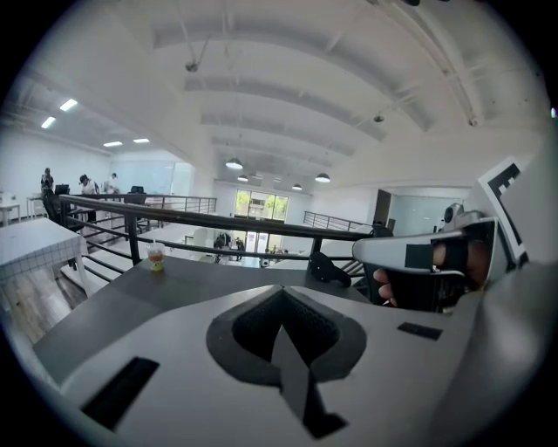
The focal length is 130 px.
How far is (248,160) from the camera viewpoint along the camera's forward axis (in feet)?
19.430

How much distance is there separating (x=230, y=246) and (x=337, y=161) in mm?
6569

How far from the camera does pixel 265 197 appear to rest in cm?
637.4

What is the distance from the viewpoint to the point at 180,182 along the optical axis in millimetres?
4187

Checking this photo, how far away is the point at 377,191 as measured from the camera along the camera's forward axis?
3.855 metres

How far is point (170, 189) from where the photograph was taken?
4025mm

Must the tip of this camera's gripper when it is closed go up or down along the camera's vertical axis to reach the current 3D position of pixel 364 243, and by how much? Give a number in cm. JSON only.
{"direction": "up", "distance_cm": 3.2}

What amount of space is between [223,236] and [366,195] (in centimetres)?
666.2

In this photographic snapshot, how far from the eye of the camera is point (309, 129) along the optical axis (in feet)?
11.889

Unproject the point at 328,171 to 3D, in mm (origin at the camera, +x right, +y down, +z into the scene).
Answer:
(2234, -2295, 5784)

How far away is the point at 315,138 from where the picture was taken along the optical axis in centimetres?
401.1

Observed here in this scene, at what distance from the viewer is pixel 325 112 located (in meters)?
2.625

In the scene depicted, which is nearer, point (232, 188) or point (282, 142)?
point (282, 142)

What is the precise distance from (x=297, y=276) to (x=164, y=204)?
3899 mm

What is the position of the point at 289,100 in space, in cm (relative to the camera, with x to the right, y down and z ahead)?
(19.8, -277.4, 243.9)

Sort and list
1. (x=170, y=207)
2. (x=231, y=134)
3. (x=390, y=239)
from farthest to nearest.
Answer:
(x=231, y=134)
(x=170, y=207)
(x=390, y=239)

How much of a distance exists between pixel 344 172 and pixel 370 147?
138.7cm

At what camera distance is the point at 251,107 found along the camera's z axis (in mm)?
2935

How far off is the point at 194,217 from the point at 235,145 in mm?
5198

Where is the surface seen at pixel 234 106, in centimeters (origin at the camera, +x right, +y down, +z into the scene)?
(-125.5, -313.6, 287.5)

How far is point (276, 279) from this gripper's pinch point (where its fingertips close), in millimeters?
628

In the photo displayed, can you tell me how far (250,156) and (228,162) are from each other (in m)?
2.361

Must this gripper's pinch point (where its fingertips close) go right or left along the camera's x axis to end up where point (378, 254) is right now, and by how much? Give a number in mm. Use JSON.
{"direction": "right", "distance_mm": 79}

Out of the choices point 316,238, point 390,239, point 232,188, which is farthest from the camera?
point 232,188

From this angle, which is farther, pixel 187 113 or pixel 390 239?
pixel 187 113

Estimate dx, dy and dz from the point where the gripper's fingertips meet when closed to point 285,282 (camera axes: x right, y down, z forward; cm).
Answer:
(1.9, 27.6, 55.5)
